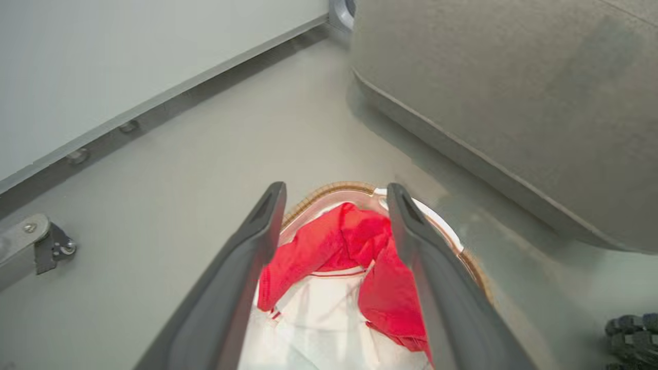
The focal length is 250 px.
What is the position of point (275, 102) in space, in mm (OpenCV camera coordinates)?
(-125, -175, 594)

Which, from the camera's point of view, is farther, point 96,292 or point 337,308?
point 96,292

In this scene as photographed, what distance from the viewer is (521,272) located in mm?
405

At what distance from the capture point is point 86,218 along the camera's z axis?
0.44 m

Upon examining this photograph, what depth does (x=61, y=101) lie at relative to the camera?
379 mm

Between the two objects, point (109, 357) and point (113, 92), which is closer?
point (109, 357)

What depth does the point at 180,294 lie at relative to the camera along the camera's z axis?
378 millimetres

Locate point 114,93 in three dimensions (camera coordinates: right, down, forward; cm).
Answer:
(-38.0, -14.5, 43.0)

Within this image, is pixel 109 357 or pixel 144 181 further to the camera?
pixel 144 181

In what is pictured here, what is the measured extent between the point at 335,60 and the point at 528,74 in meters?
0.49

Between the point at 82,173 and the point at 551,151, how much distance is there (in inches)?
31.43

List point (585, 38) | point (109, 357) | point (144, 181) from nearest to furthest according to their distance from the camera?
point (585, 38), point (109, 357), point (144, 181)

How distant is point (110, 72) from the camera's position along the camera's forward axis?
40.5 centimetres

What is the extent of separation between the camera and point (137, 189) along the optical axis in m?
0.47

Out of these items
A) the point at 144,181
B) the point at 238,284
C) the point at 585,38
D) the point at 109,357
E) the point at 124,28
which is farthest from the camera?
the point at 144,181

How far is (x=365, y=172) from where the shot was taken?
499 mm

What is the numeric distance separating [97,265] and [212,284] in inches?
19.73

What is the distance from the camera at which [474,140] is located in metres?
0.38

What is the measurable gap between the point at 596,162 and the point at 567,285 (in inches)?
9.73

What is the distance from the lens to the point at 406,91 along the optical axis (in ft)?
1.35

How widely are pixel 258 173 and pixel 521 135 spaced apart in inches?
16.82

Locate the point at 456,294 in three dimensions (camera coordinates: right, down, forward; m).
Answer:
(0.032, 0.030, 0.063)

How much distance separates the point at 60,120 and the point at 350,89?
564 millimetres
